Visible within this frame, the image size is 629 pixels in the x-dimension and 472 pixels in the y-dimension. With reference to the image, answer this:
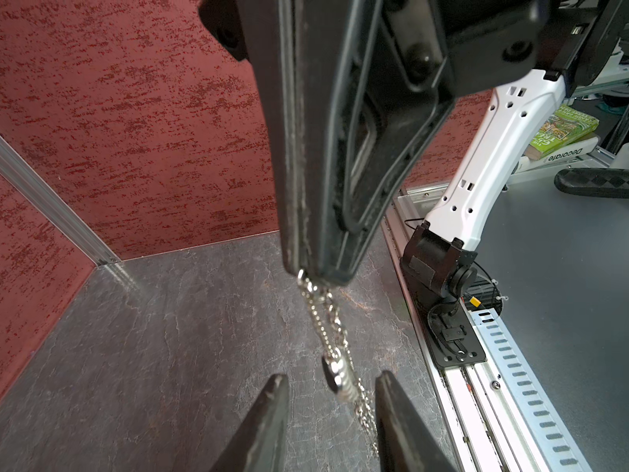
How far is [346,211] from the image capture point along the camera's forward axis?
0.209 feet

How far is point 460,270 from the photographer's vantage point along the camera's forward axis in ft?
1.044

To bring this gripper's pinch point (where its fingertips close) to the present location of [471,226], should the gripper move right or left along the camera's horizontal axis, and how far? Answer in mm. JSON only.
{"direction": "right", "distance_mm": 184}

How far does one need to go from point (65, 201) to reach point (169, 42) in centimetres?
44.7

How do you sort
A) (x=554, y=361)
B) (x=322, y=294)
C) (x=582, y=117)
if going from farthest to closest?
(x=582, y=117), (x=554, y=361), (x=322, y=294)

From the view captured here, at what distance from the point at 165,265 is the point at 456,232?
24.64 inches

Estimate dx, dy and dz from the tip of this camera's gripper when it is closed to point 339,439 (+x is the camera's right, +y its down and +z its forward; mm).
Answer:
(26, 195, 246)

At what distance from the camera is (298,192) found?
0.061 metres

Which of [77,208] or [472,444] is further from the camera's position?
[77,208]

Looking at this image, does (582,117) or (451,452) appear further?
(582,117)

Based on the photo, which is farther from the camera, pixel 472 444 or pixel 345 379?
pixel 472 444

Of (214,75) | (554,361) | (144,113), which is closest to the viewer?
(554,361)

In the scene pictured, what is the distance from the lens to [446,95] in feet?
0.299

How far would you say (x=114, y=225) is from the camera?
2.308 feet

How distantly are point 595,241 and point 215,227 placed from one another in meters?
0.820

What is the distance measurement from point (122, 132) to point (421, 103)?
0.651 meters

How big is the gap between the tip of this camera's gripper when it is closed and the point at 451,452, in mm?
326

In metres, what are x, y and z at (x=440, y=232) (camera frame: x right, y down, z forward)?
(0.163, -0.005, 0.331)

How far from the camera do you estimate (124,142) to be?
0.573m

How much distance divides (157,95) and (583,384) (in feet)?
2.599

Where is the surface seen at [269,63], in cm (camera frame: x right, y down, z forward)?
(-1.1, -3.9, 6.5)

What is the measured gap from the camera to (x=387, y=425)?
7.6cm

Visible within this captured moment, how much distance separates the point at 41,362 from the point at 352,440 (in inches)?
23.08

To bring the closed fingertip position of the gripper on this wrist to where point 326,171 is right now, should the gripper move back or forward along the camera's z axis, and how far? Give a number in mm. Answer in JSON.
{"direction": "back", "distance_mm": 36}

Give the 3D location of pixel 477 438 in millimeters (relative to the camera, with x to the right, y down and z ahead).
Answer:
(197, 228, 307)

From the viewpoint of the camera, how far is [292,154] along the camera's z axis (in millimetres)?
61

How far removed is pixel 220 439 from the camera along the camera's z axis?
14.64 inches
